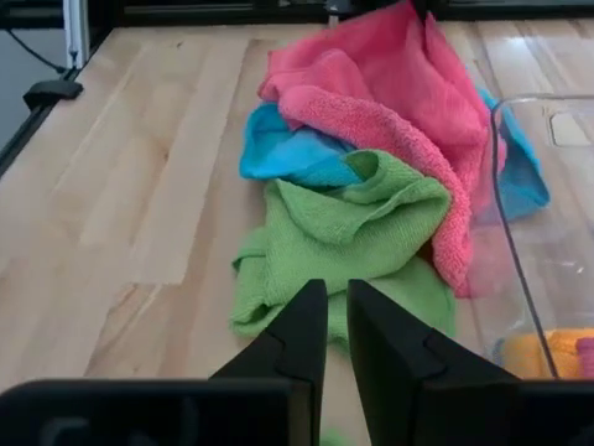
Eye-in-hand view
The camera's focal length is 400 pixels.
### What depth does the camera see point (357, 221) at, in mm? No need to be exact. Just the number.
230

### Is the gap between the camera and point (204, 22) smaller than 1200 mm? (yes/no)
Yes.

### Point (130, 170) is it farther from camera than point (568, 257)? (yes/no)
Yes.

### Pick the farther one: point (425, 295) or point (366, 114).
point (366, 114)

